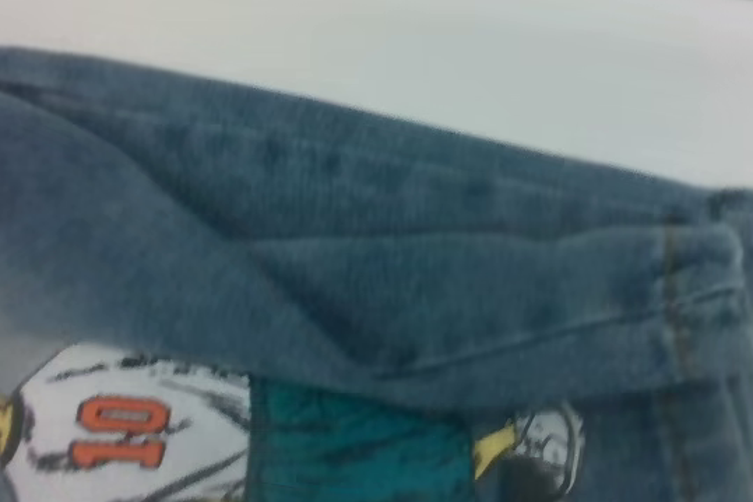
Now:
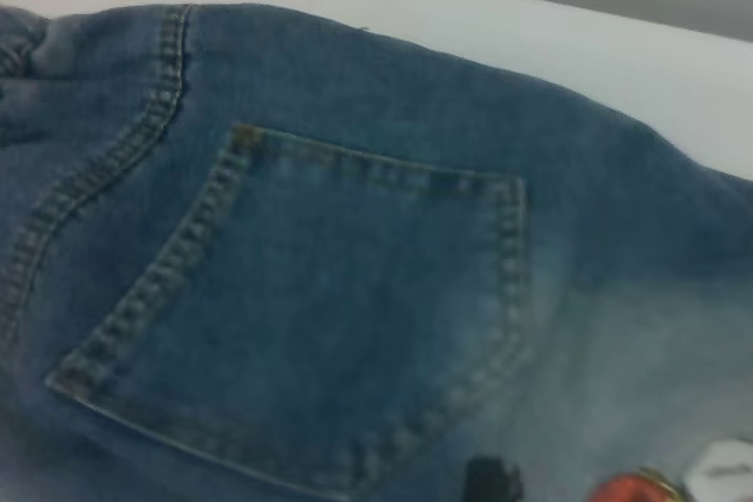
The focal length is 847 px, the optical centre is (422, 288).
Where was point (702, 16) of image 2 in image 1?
out of view
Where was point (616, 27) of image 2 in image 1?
out of view
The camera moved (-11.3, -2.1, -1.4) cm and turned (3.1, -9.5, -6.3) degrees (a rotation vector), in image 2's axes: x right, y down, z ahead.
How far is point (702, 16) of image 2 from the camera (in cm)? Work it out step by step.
In image 1: out of view, so can't triangulate
Depth by eye ≈ 38.4 cm
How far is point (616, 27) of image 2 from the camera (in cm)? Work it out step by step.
In image 1: out of view, so can't triangulate
Depth by eye ≈ 35.0 cm
